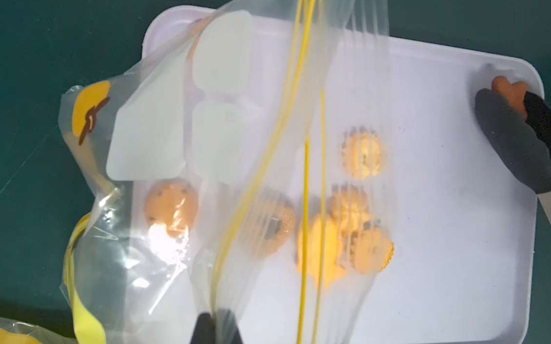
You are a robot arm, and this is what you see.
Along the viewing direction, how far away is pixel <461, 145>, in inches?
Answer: 13.6
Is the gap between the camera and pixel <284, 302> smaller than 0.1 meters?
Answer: No.
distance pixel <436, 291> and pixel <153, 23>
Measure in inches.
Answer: 13.2
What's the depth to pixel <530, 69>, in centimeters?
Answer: 36.1
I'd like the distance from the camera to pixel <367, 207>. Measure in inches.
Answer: 12.3
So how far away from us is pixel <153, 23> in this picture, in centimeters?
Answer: 23.0
